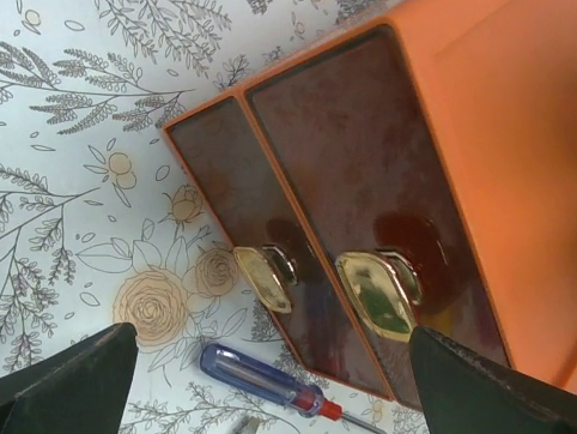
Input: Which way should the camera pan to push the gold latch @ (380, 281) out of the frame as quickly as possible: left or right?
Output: left
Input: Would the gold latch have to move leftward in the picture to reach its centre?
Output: yes
